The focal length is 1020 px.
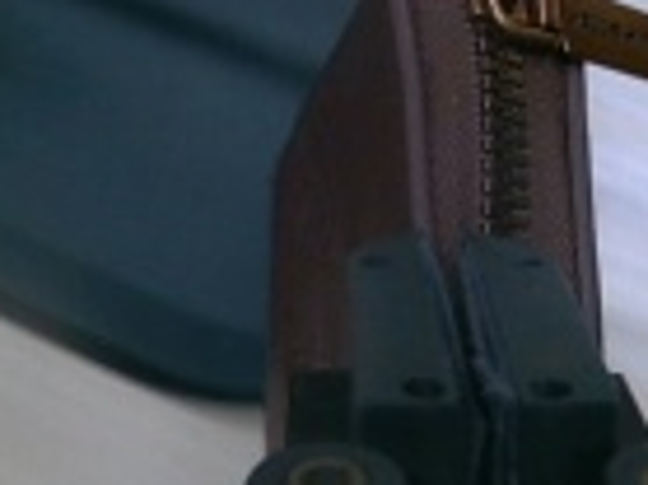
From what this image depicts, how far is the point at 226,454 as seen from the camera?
0.285 m

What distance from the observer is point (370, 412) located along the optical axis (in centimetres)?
8.0

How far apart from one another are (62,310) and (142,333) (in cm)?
2.5

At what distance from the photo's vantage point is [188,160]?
11.50 inches

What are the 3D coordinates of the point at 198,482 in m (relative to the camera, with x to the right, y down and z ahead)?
(-0.035, 0.068, 0.286)

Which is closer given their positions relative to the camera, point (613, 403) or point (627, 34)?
point (613, 403)

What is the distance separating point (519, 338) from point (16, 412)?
0.236 meters

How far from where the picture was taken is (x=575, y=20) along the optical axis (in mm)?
155

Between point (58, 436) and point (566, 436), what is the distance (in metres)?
0.237

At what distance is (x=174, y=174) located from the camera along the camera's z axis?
0.293 m

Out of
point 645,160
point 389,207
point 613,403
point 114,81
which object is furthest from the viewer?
point 114,81

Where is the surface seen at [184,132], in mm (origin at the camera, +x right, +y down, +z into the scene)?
(-40, -31, 293)

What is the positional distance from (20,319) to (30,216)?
30 mm

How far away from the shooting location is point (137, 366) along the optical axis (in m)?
0.289

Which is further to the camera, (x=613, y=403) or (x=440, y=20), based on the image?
(x=440, y=20)

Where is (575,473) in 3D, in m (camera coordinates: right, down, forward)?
(0.020, 0.018, 0.080)

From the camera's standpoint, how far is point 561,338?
89 millimetres

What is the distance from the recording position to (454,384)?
83 millimetres

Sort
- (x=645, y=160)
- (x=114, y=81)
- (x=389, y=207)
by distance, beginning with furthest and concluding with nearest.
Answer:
(x=114, y=81), (x=645, y=160), (x=389, y=207)

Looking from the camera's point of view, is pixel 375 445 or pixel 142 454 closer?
pixel 375 445

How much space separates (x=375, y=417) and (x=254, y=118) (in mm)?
216

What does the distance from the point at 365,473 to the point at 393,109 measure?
0.273ft

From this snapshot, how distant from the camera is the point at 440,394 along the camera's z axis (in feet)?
0.270
